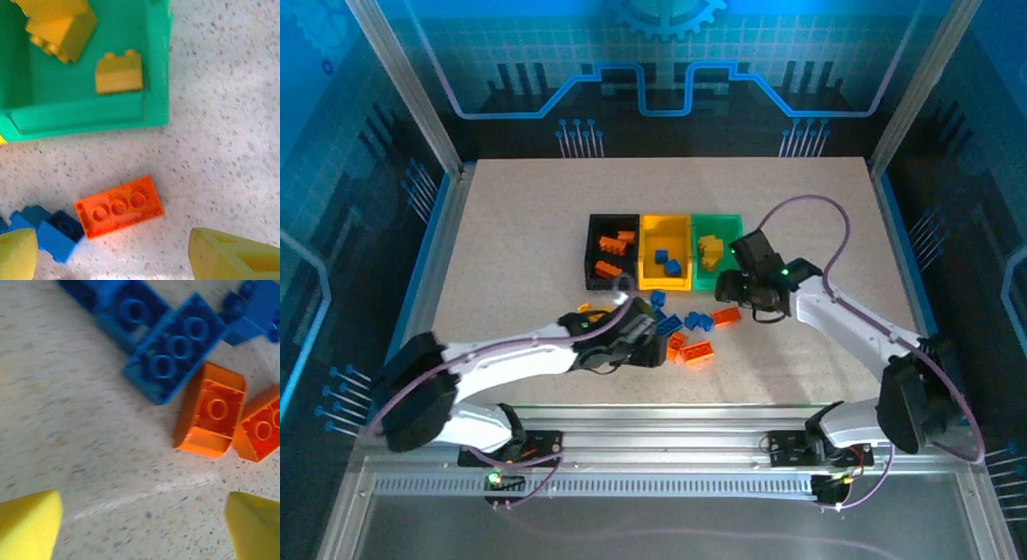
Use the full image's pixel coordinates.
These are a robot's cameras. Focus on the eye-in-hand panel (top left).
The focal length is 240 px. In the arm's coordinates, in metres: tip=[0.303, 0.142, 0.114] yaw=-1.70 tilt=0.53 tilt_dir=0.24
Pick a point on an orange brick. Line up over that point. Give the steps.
Orange brick: at (119, 206)
Going straight down, the gripper lands at: (137, 200)
Offset right in the image ≈ -0.013 m
Offset up in the image ≈ -0.005 m
Image right, in the arm's axes = (cos(yaw), sin(yaw)) = (cos(-1.70), sin(-1.70)) = (-0.129, -0.992)
Image up, in the arm's axes = (-sin(yaw), cos(yaw)) = (0.992, -0.129)
Move = offset right × image right + offset up × image up = -0.013 × (-0.129, -0.992) + (-0.005) × (0.992, -0.129) = (-0.003, 0.014) m
Goal = tip + move = (0.303, 0.142) + (-0.003, 0.014) = (0.300, 0.156) m
Distance to move = √((-0.003)² + 0.014²) = 0.014 m
Lined up already (within 0.02 m)? 0.014 < 0.02, so yes
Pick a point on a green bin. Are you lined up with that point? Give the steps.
Green bin: at (77, 117)
Going straight down, the gripper lands at: (137, 200)
Offset right in the image ≈ -0.036 m
Offset up in the image ≈ 0.059 m
Image right, in the arm's axes = (cos(yaw), sin(yaw)) = (cos(-1.70), sin(-1.70)) = (-0.129, -0.992)
Image up, in the arm's axes = (-sin(yaw), cos(yaw)) = (0.992, -0.129)
Move = offset right × image right + offset up × image up = -0.036 × (-0.129, -0.992) + 0.059 × (0.992, -0.129) = (0.063, 0.028) m
Goal = tip + move = (0.303, 0.142) + (0.063, 0.028) = (0.366, 0.170) m
Distance to move = √(0.063² + 0.028²) = 0.069 m
Lined up (within 0.02 m)? 0.069 ≥ 0.02, so no
